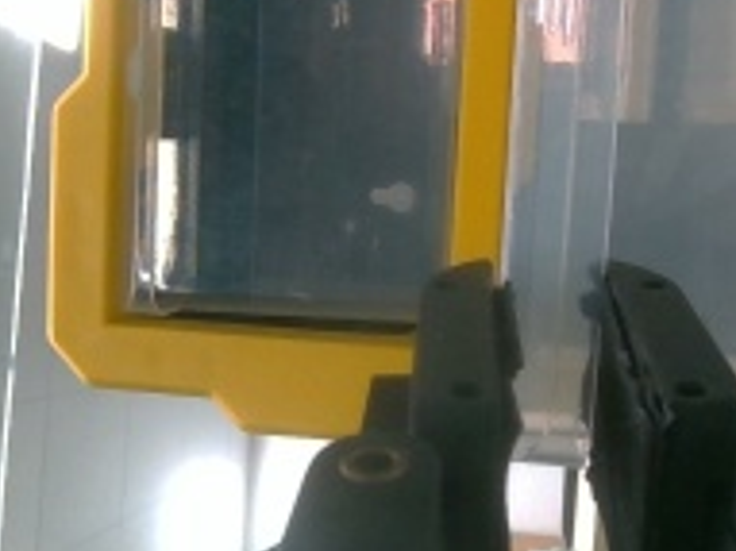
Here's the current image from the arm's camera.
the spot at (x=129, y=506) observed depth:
2604 millimetres
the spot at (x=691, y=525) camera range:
75 millimetres
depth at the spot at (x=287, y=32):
213 millimetres
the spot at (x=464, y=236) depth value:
199 millimetres
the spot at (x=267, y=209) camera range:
216 millimetres
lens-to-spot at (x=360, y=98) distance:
210 millimetres
